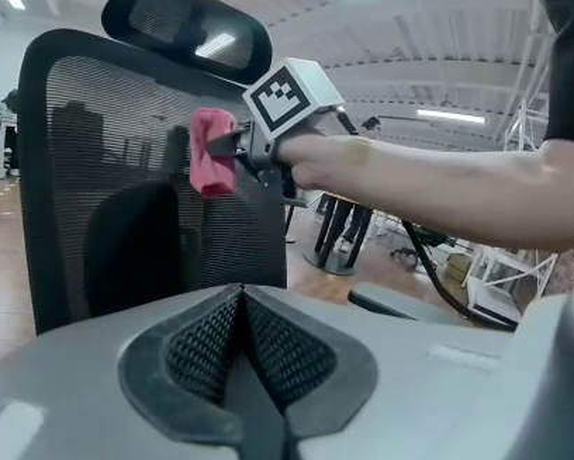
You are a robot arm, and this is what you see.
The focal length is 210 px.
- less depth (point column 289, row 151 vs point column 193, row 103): Point column 289, row 151
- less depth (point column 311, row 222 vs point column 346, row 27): Point column 346, row 27
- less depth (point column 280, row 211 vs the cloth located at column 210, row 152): The cloth located at column 210, row 152
